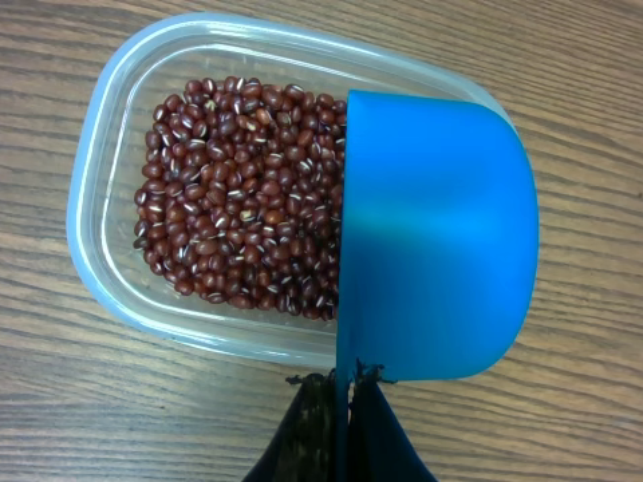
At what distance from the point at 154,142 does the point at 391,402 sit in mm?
169

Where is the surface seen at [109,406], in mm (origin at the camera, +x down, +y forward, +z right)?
(80, 216, -102)

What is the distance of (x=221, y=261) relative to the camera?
172 mm

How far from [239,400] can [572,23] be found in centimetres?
28.0

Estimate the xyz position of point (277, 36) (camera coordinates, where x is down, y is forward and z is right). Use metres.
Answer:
(-0.072, 0.153, -0.015)

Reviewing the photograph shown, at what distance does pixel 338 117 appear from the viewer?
181 millimetres

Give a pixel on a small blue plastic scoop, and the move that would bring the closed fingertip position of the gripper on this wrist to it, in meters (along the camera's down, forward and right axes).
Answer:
[436,241], offset (-0.034, 0.023, 0.025)

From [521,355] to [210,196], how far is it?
185 millimetres

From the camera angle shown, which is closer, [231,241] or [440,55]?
[231,241]

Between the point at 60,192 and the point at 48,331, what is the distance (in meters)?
0.066

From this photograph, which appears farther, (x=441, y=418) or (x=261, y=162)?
(x=441, y=418)

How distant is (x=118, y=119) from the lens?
0.152m

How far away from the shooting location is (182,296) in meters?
0.170

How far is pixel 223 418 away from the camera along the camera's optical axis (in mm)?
220

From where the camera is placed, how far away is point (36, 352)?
8.39 inches

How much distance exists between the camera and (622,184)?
242 mm

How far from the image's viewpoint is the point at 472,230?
11.8 centimetres

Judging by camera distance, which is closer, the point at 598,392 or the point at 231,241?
the point at 231,241
